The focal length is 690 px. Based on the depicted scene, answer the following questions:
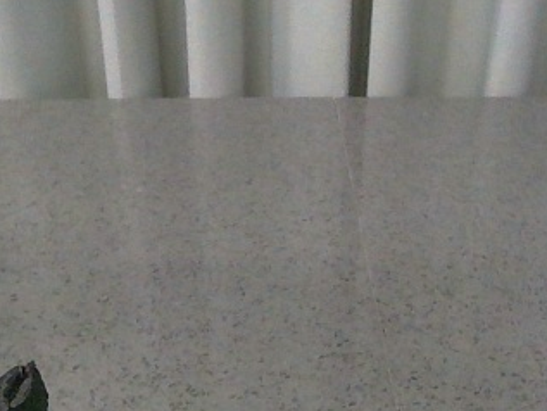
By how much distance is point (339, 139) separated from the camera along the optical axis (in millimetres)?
597

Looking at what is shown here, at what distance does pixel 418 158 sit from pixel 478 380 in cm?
26.0

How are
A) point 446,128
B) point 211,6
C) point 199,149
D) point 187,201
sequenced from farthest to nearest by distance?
1. point 211,6
2. point 446,128
3. point 199,149
4. point 187,201

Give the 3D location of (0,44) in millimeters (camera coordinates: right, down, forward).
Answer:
(-269, -159, 670)

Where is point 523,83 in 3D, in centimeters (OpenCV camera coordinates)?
(25.0, -12.1, 70.0)

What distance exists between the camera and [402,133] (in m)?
0.609

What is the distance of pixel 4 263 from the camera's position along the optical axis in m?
0.420

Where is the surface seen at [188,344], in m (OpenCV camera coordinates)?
(-0.044, 0.072, 0.354)

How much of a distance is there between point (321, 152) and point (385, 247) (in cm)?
15.3

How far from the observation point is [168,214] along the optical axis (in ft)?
1.559

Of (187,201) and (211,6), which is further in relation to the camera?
(211,6)

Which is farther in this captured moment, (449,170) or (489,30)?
(489,30)

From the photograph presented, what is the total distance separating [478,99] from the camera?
68.6 cm

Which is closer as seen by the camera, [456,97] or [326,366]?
[326,366]

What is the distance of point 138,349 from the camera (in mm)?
349

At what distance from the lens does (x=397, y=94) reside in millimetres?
707

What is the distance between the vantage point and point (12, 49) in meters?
0.678

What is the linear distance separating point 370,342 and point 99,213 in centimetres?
22.0

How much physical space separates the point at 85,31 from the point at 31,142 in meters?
0.178

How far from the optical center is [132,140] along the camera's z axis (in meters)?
0.591

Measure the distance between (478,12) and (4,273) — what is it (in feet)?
1.666

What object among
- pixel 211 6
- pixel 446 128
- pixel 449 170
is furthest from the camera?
pixel 211 6

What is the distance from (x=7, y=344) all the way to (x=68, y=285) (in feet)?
0.185
